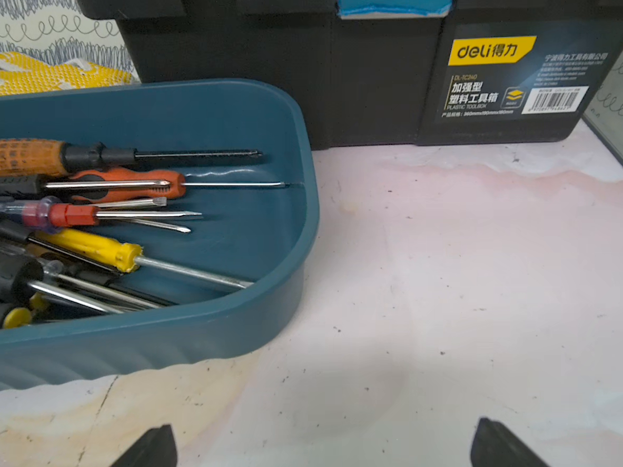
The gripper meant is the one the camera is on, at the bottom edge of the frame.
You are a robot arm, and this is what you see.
Before grasping the toolbox at pixel x=366, y=69, does the gripper need to go left?
Answer: no
What distance is the gloves at pixel x=27, y=78 from the robot's fingertips, in meters? A rough figure will do. Digits only.
Answer: 0.41
left or right of the jaws: the storage box at pixel x=148, y=349
Answer: left
Is it an upward or downward move in the gripper's image to point at the toolbox at pixel x=366, y=69?
Answer: up
Ignoring left-right and up-down, how far ahead of the fingers along the gripper's axis is the toolbox at pixel x=366, y=69, in meters? A rough figure will do. Digits only.
Answer: 0.20
